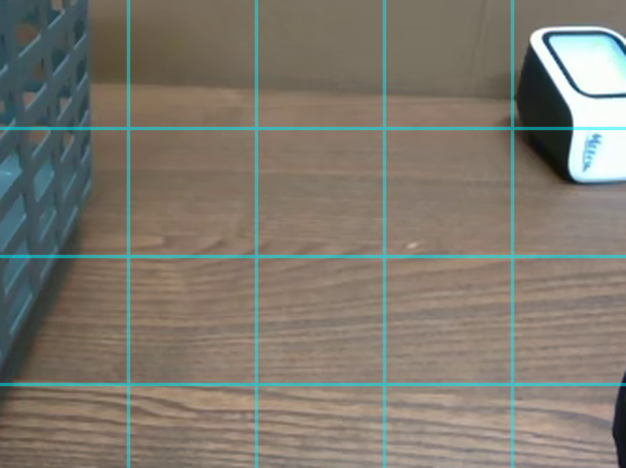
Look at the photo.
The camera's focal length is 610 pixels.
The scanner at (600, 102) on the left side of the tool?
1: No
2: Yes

1: No

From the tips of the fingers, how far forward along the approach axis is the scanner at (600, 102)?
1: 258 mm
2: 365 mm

2: 365 mm

